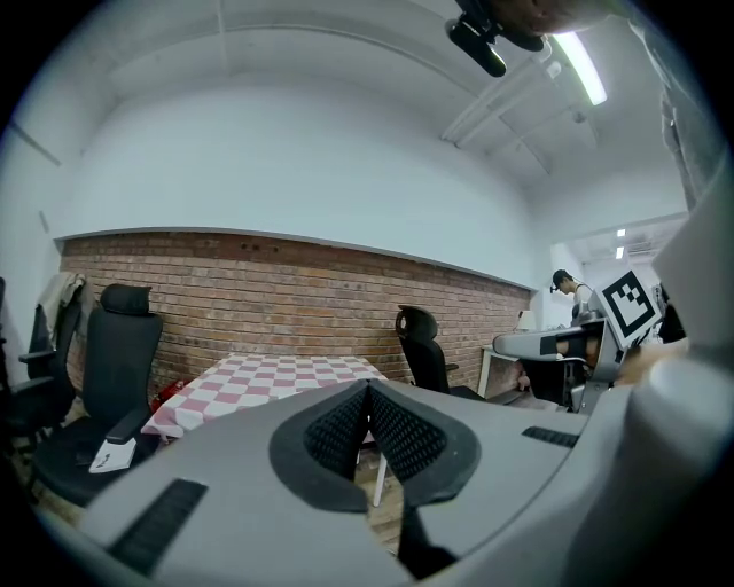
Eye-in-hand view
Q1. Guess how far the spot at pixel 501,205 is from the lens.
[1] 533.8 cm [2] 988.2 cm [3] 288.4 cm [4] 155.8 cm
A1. 4

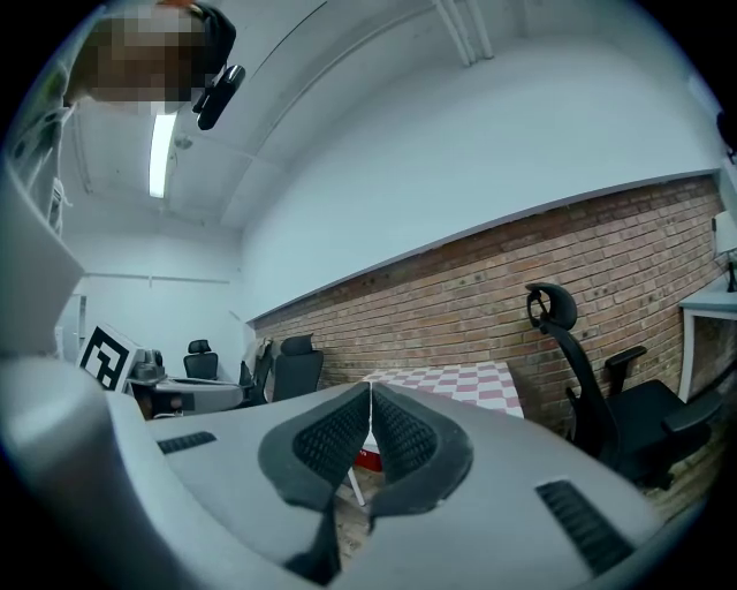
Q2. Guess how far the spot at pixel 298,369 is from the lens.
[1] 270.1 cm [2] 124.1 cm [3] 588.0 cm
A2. 2

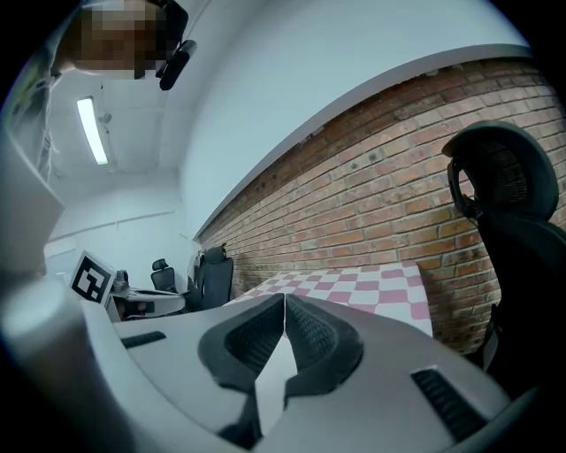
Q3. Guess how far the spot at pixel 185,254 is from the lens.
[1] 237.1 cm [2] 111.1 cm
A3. 1

